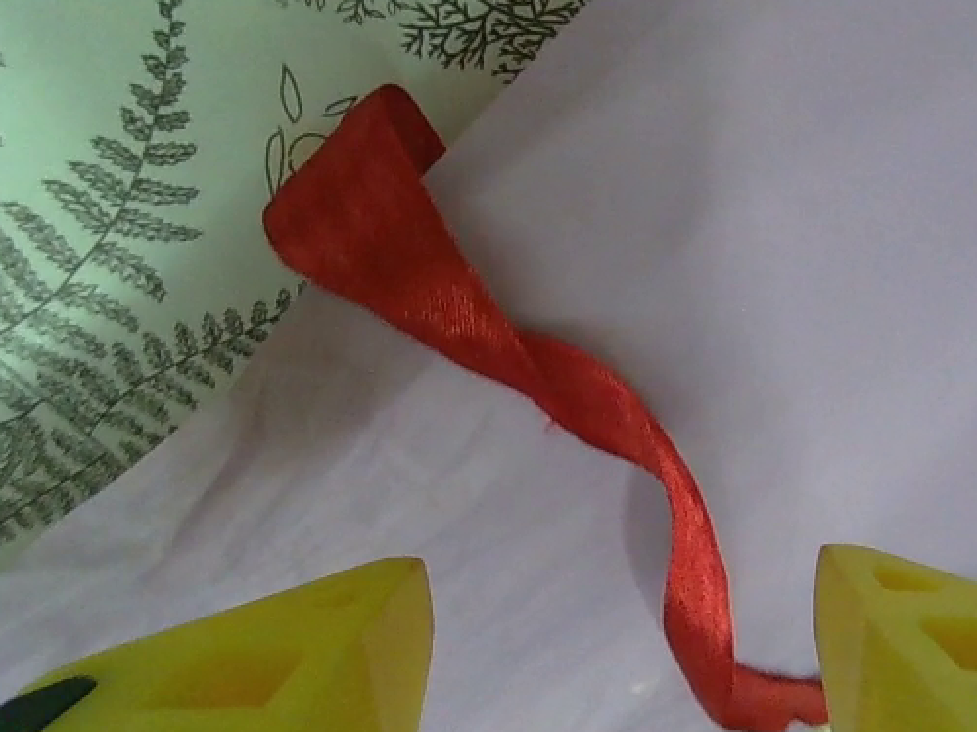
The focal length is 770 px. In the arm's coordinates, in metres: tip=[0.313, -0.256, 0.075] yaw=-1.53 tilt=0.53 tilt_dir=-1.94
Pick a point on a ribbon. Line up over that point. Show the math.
Ribbon: pixel (480, 329)
Spot straight below the gripper: (492, 388)
Gap right in the image ≈ -0.003 m
Gap up in the image ≈ 0.020 m
Image right, in the arm's axes = (cos(yaw), sin(yaw)) = (cos(-1.53), sin(-1.53)) = (0.041, -0.999)
Image up, in the arm's axes = (-sin(yaw), cos(yaw)) = (0.999, 0.041)
Move = gap right × image right + gap up × image up = -0.003 × (0.041, -0.999) + 0.020 × (0.999, 0.041) = (0.020, 0.004) m
Goal = tip + move = (0.313, -0.256) + (0.020, 0.004) = (0.333, -0.252) m
Length of the move = √(0.020² + 0.004²) = 0.02040 m
Lined up before moving (within 0.02 m)? 0.02040 ≥ 0.02, so no
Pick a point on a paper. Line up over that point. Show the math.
Paper: pixel (848, 226)
Spot straight below the gripper: (492, 388)
Gap right in the image ≈ 0.073 m
Gap up in the image ≈ 0.007 m
Image right, in the arm's axes = (cos(yaw), sin(yaw)) = (cos(-1.53), sin(-1.53)) = (0.041, -0.999)
Image up, in the arm's axes = (-sin(yaw), cos(yaw)) = (0.999, 0.041)
Move = gap right × image right + gap up × image up = 0.073 × (0.041, -0.999) + 0.007 × (0.999, 0.041) = (0.010, -0.073) m
Goal = tip + move = (0.313, -0.256) + (0.010, -0.073) = (0.323, -0.329) m
Length of the move = √(0.010² + (-0.073)²) = 0.074 m
Lined up before moving (within 0.02 m)? 0.074 ≥ 0.02, so no
